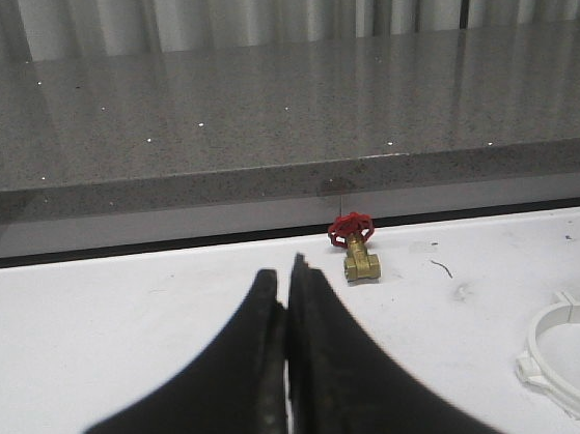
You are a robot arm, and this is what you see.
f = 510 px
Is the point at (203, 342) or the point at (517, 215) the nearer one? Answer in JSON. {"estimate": "point at (203, 342)"}
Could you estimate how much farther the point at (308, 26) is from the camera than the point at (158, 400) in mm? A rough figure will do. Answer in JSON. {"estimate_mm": 1015}
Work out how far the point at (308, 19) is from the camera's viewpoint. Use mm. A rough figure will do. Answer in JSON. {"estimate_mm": 1074}
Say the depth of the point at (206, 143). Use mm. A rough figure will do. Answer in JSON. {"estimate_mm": 634}
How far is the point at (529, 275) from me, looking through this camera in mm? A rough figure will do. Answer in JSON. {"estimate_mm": 526}
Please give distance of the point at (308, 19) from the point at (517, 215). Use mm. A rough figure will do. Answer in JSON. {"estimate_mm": 662}
